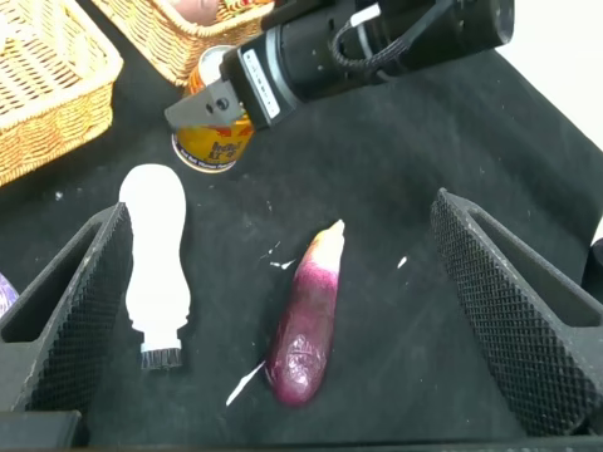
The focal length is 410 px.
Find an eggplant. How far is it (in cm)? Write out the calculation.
Location: (302, 340)
Opposite edges: (287, 305), (333, 318)
Apparent size = sqrt((333 - 287)^2 + (318 - 305)^2) = 48 px
Physical size: about 3.5 cm
Distance = focal length * physical size / apparent size = 410 * 3.5 / 48 = 29.9 cm
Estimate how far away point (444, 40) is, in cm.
19.4
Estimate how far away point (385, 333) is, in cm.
35.1
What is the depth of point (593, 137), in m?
0.680
